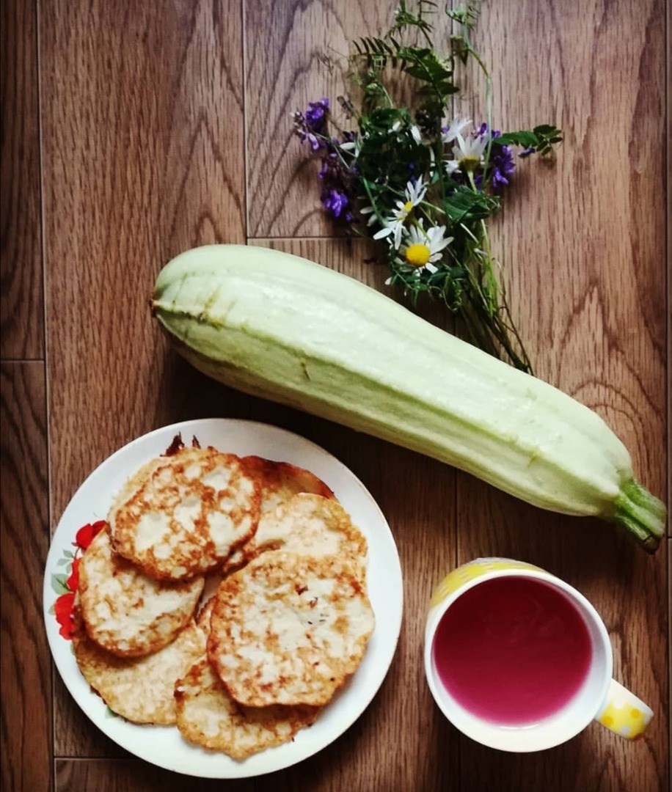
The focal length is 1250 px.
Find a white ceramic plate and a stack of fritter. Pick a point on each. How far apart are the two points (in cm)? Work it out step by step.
White ceramic plate: at (379, 595), depth ≈ 68.3 cm
Stack of fritter: at (247, 614), depth ≈ 67.2 cm
Offset across the image ≈ 7.2 cm
Depth offset = 68.3 - 67.2 = 1.1 cm
Straight-line distance = √(offset across the image² + depth offset²) = √(7.2² + 1.1²) = 7.3 cm
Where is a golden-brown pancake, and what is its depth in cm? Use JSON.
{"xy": [288, 629], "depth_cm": 67.3}
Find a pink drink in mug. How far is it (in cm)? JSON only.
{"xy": [523, 658], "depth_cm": 66.5}
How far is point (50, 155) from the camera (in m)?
0.71
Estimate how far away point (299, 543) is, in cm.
67.6
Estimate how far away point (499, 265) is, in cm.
70.6
